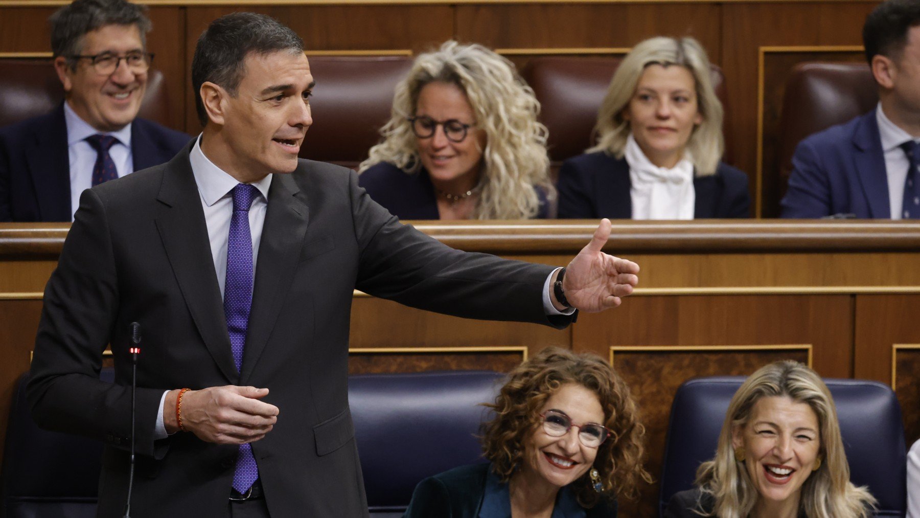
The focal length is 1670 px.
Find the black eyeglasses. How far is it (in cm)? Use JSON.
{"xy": [115, 60], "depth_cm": 288.8}
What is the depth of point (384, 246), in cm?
189.1
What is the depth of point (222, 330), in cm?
177.4
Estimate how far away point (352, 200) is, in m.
1.893
